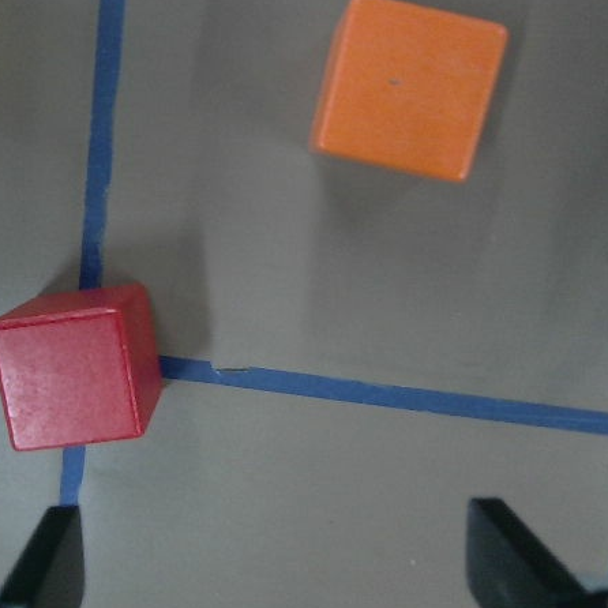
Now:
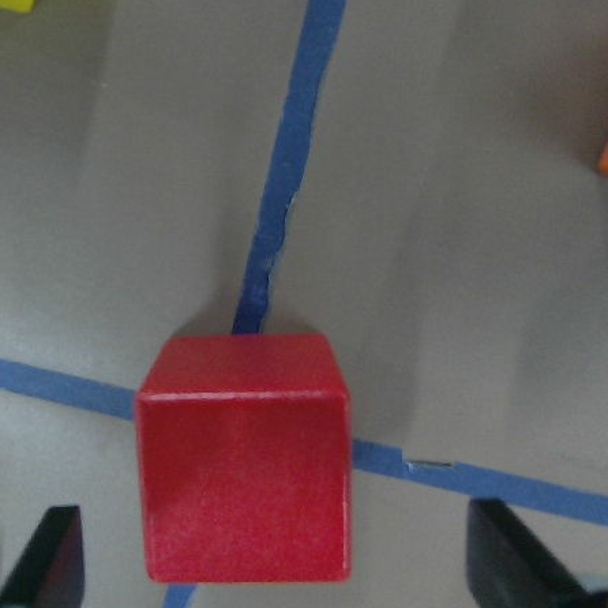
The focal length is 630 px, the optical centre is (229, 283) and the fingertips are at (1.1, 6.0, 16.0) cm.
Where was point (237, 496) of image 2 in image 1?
[62, 387]
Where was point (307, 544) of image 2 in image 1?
[112, 415]
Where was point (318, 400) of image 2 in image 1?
[106, 314]
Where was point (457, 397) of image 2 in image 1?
[243, 319]
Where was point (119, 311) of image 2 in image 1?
out of view
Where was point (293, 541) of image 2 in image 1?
[103, 414]
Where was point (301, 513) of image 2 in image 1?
[106, 394]
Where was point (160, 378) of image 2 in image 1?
[9, 315]
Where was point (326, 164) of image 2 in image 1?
[125, 163]
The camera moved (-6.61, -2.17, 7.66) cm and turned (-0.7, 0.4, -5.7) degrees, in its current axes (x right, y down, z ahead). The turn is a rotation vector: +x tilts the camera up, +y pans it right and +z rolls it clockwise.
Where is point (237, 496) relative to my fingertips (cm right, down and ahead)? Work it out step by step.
Same point in image 1: (62, 387)
Lens distortion: small
Without the rotation = (62, 387) rotated by (0.7, -0.4, 5.7) degrees = (48, 362)
Parallax in x = 48 − 237 = -189 px
Pixels from centre = 48 − 229 = -181 px
Depth = (focal length × move right − pixels from centre × move ahead) / parallax = (630 × (-6.61) − (-181) × 7.66) / (-189) = (-4164.3 − (-1386.46)) / (-189) = -2777.84 / (-189) = 14.7 cm
Right of the camera = (x − centre x) × depth / focal length = (237 − 229) × 14.7 / 630 = 0.2 cm
Down from the camera = (y − centre y) × depth / focal length = (496 − 283) × 14.7 / 630 = 5.0 cm
From the fingertips = (right, down, depth) − fingertips = (0.2, 5.0, 14.7) − (1.1, 6.0, 16.0) = (-0.9, -1.0, -1.3) cm
Between the fingers? maybe
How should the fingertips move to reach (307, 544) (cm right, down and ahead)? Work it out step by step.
Same point in image 1: (112, 415)
Lens distortion: small
Without the rotation = (112, 415) rotated by (0.7, -0.4, 5.7) degrees = (96, 395)
Parallax in x = 96 − 307 = -211 px
Pixels from centre = 96 − 229 = -133 px
Depth = (focal length × move right − pixels from centre × move ahead) / parallax = (630 × (-6.61) − (-133) × 7.66) / (-211) = (-4164.3 − (-1018.78)) / (-211) = -3145.52 / (-211) = 14.9 cm
Right of the camera = (x − centre x) × depth / focal length = (307 − 229) × 14.9 / 630 = 1.8 cm
Down from the camera = (y − centre y) × depth / focal length = (544 − 283) × 14.9 / 630 = 6.2 cm
From the fingertips = (right, down, depth) − fingertips = (1.8, 6.2, 14.9) − (1.1, 6.0, 16.0) = (0.7, 0.2, -1.1) cm
Between the fingers? yes
